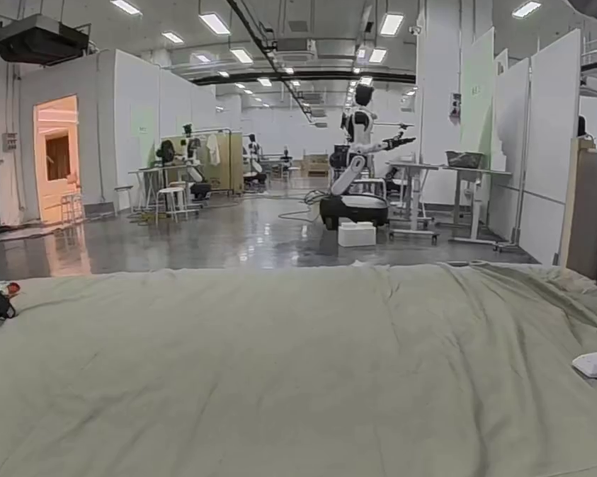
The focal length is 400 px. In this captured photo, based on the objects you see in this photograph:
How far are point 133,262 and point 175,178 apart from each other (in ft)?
10.153

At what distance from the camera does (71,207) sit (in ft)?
20.279

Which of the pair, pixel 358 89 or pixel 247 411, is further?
pixel 358 89

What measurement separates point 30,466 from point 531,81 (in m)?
3.674

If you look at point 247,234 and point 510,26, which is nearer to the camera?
point 247,234

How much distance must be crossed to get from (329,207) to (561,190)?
7.400 ft

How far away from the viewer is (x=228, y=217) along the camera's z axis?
206.52 inches

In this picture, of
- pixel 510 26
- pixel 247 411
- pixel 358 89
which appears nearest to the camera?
pixel 247 411

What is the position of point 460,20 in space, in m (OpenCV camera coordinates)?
(2.188, -3.315, 5.142)

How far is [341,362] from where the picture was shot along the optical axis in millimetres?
530

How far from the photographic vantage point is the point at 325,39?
711.6cm

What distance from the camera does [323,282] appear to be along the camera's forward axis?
2.940ft

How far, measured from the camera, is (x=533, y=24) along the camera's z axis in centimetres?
575.5

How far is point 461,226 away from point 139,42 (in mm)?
6583

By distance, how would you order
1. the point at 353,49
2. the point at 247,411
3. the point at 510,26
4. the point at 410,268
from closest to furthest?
1. the point at 247,411
2. the point at 410,268
3. the point at 510,26
4. the point at 353,49

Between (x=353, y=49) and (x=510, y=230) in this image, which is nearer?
(x=510, y=230)

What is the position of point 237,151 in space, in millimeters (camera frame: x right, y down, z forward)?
(-1060, -1523, 6914)

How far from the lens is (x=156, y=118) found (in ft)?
23.626

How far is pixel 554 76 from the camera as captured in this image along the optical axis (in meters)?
2.399

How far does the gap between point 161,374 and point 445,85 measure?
5778 millimetres

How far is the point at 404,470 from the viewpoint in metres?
0.315

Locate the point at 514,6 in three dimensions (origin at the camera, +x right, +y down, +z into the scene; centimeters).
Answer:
(343.3, -422.9, 566.0)

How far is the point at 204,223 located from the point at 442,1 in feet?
15.126
